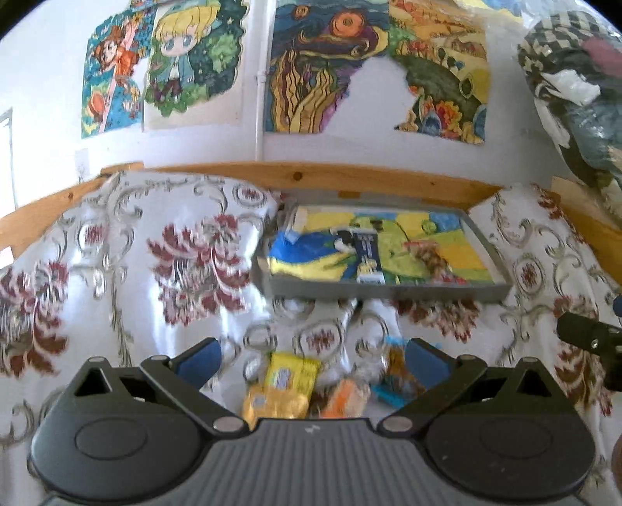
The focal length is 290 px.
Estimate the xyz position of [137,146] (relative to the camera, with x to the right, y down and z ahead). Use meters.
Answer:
(-0.449, -0.316, 0.585)

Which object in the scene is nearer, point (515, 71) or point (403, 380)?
point (403, 380)

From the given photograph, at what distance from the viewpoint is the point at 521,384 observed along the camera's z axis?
0.219ft

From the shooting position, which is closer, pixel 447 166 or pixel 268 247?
pixel 268 247

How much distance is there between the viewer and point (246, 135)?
0.587 m

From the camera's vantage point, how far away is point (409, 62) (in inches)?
19.71

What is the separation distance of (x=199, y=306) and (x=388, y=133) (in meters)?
0.530

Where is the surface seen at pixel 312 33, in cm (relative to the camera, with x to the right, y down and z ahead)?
(-0.3, -52.5, 48.1)

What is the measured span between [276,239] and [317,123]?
0.319m

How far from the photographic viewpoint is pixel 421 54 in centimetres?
48.8

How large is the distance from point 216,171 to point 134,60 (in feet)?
1.400

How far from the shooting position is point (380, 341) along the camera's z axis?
1.072 feet

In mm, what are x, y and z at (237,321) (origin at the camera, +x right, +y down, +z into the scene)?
(-98, 66, 357)

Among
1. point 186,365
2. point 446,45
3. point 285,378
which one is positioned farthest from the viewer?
point 446,45

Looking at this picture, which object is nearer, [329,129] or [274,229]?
[274,229]

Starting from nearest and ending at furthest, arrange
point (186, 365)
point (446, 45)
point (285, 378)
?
point (186, 365), point (285, 378), point (446, 45)

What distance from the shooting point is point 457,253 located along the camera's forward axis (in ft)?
1.541

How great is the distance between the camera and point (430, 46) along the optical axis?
478mm

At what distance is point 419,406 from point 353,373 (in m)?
0.248

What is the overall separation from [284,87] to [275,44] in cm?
11.2

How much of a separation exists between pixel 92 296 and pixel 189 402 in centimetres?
34.5

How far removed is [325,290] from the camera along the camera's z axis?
1.231 ft

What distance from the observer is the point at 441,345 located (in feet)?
1.052
